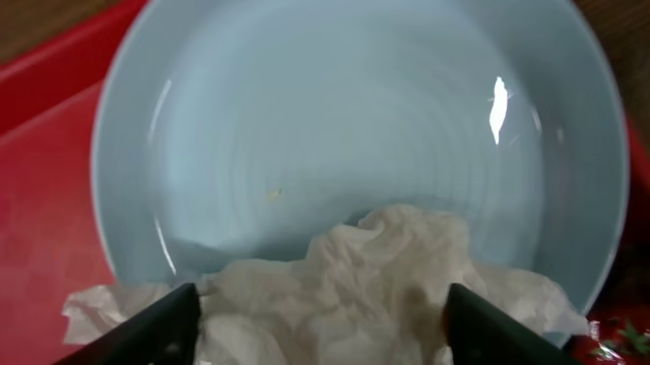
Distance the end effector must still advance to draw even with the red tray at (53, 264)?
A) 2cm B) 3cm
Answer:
B) 3cm
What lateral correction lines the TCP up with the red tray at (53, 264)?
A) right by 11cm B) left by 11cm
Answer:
B) left by 11cm
